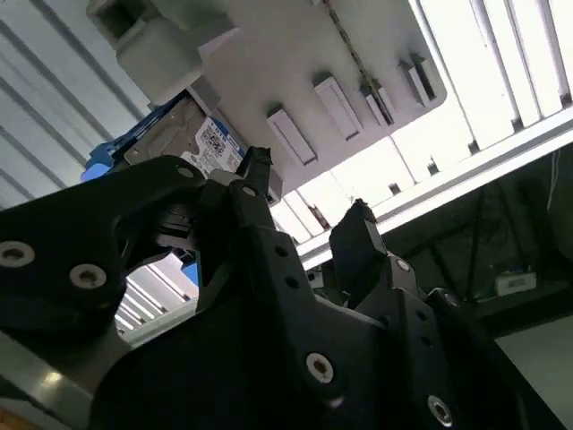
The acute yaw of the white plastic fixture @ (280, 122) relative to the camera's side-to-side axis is 56 degrees.
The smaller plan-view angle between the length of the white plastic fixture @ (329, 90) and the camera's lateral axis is 56 degrees.
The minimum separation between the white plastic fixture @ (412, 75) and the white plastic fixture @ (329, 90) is 4.6cm.
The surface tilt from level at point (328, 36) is 0 degrees.
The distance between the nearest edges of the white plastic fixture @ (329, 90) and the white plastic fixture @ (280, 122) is 2.9cm.
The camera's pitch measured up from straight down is 33 degrees.
